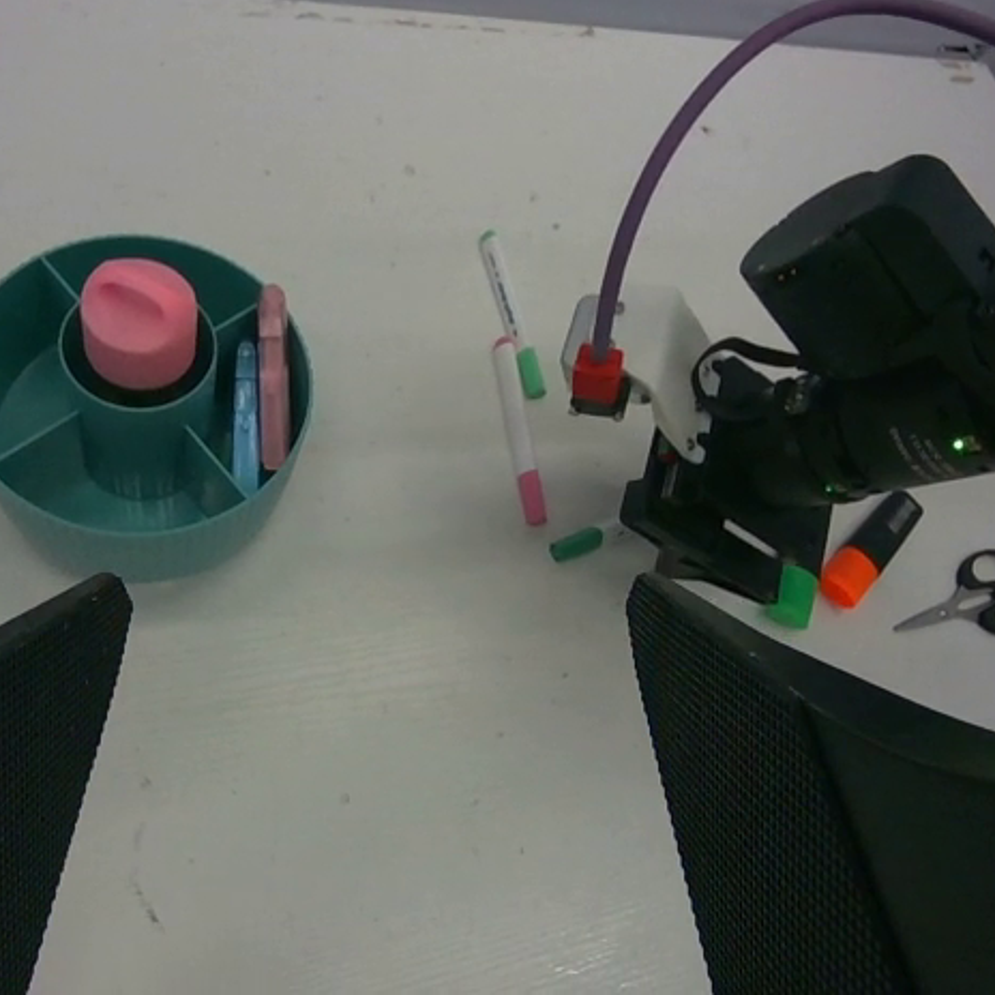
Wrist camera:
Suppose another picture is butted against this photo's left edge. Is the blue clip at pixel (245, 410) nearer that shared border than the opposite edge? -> yes
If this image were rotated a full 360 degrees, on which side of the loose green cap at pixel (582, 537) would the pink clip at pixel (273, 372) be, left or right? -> left
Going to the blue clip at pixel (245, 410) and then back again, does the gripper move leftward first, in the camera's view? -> yes
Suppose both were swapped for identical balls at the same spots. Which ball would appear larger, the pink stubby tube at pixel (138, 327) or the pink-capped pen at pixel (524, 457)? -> the pink stubby tube
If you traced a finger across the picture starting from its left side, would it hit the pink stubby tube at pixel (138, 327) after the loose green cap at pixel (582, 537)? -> no
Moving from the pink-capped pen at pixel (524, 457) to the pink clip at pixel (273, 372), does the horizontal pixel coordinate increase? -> no
